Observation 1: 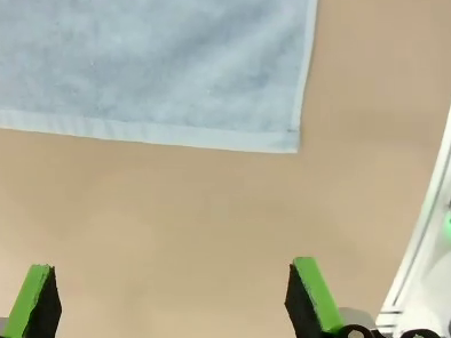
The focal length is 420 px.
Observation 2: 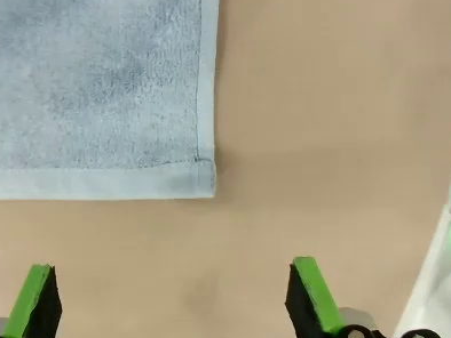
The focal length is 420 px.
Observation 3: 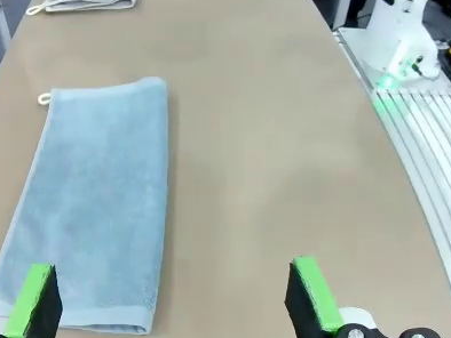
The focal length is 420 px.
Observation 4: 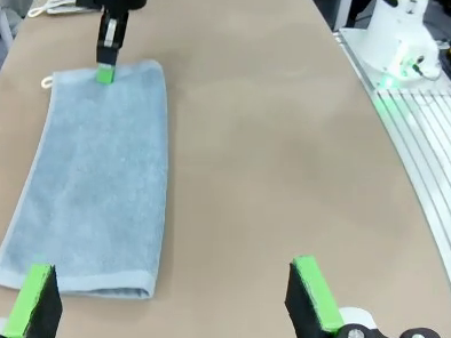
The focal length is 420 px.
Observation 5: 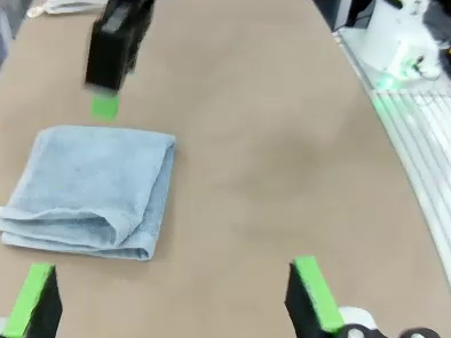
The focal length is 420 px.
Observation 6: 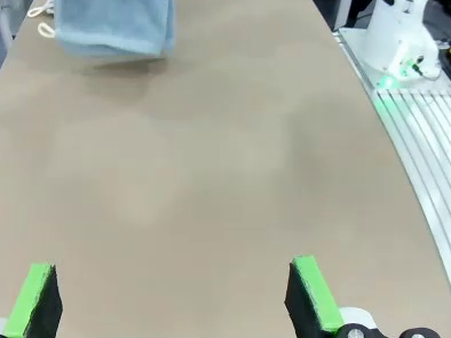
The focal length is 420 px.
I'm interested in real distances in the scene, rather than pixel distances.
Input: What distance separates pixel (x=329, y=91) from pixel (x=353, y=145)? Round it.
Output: Approx. 11 centimetres
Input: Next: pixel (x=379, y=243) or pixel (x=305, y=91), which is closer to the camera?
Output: Pixel (x=379, y=243)
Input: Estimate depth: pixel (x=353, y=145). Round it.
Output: Approx. 56 centimetres
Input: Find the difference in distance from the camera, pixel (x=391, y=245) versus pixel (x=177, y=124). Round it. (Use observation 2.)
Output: Approx. 4 centimetres
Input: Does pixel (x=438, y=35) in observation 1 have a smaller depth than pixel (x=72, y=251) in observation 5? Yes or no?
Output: Yes
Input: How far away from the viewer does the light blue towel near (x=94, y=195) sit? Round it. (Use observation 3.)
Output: Approx. 47 centimetres
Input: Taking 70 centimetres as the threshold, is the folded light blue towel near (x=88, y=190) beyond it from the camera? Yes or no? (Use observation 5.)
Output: No
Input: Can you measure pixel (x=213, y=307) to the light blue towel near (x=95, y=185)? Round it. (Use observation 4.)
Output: Approx. 20 centimetres
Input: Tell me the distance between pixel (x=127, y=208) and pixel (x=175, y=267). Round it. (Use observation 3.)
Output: Approx. 9 centimetres
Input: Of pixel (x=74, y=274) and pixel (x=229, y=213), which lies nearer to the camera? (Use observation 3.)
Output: Pixel (x=74, y=274)
